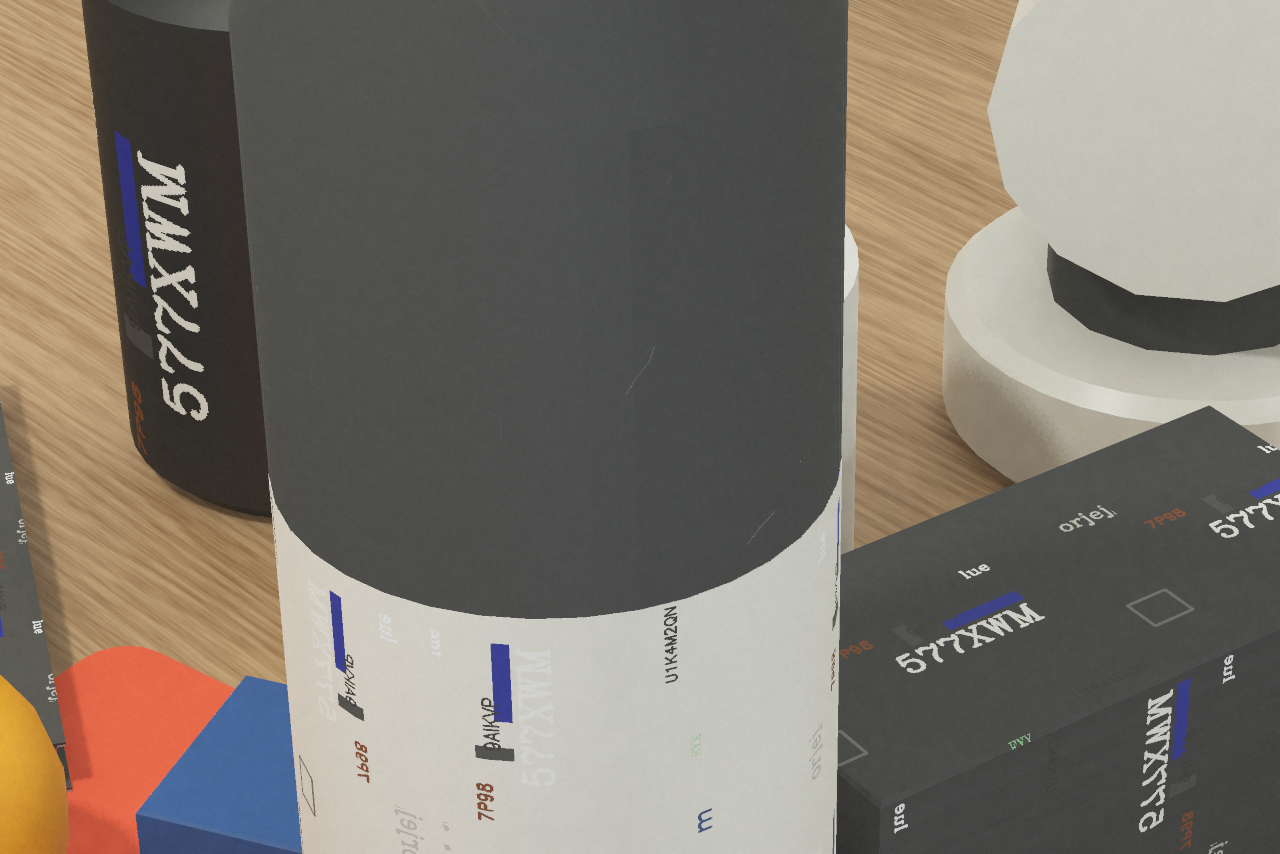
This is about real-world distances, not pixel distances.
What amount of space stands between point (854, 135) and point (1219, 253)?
0.216 meters

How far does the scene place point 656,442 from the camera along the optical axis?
1.592 feet

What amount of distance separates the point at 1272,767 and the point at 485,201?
0.844 feet

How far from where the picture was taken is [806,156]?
481mm

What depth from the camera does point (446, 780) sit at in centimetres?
51.7

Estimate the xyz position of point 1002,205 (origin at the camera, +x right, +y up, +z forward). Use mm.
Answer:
(97, 59, 926)

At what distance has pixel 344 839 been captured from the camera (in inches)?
21.24

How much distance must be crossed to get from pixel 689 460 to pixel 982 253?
35.5cm

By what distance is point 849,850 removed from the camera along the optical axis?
60.9 cm

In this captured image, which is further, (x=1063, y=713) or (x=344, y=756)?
(x=1063, y=713)

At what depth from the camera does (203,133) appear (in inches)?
29.39

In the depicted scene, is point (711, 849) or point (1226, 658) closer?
point (711, 849)

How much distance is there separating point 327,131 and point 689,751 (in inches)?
4.42

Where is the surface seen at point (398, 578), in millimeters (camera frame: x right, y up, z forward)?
(-35, -22, 501)

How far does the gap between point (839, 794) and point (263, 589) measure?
0.214 metres

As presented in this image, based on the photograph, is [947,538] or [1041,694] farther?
[947,538]

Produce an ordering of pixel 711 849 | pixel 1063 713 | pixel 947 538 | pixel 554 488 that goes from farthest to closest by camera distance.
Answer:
pixel 947 538, pixel 1063 713, pixel 711 849, pixel 554 488

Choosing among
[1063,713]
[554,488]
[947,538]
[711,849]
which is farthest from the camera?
[947,538]

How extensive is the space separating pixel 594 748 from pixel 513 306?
0.076 m

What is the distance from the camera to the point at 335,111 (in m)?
0.464

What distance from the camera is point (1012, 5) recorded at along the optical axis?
103.0cm

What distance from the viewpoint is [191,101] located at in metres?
0.743

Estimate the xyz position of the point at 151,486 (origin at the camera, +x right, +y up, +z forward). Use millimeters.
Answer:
(-115, -14, 817)
